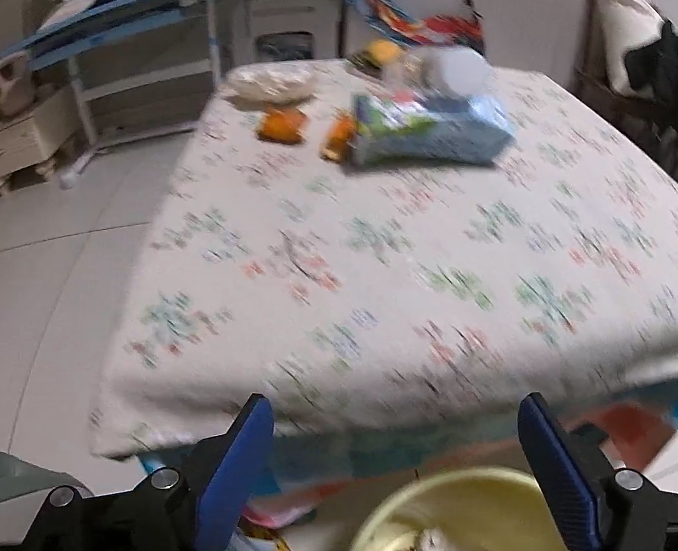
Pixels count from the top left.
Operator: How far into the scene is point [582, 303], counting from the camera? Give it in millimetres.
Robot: ~190 millimetres
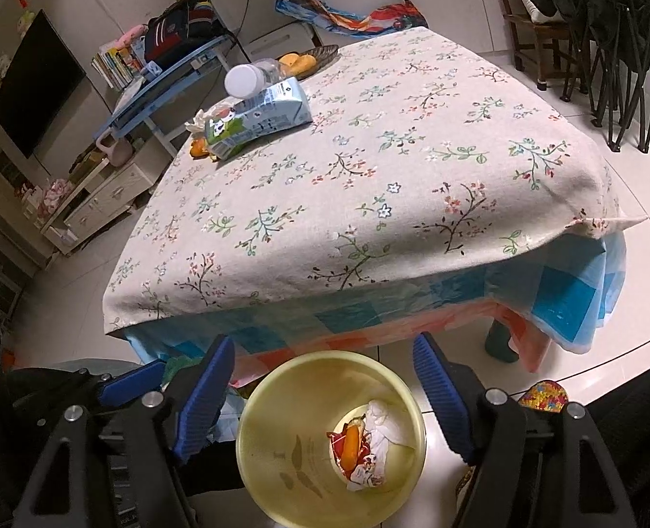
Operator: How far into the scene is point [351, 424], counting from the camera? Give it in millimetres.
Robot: ~464 millimetres
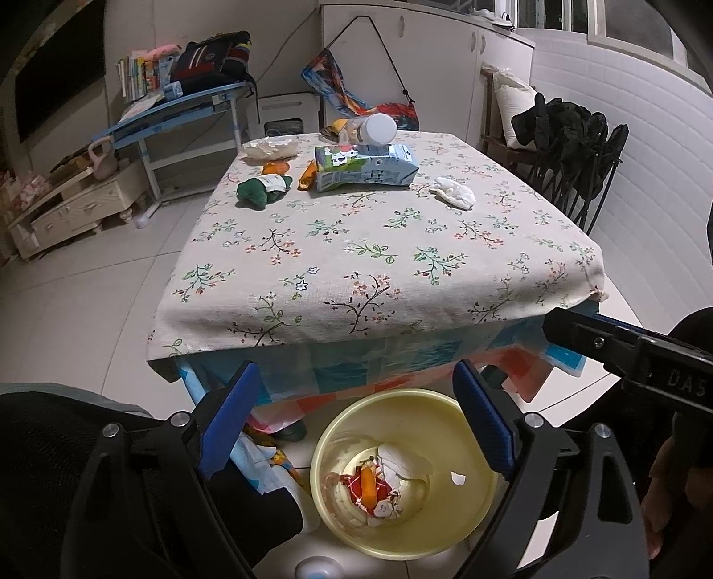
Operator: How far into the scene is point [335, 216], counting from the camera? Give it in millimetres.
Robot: ~279 millimetres
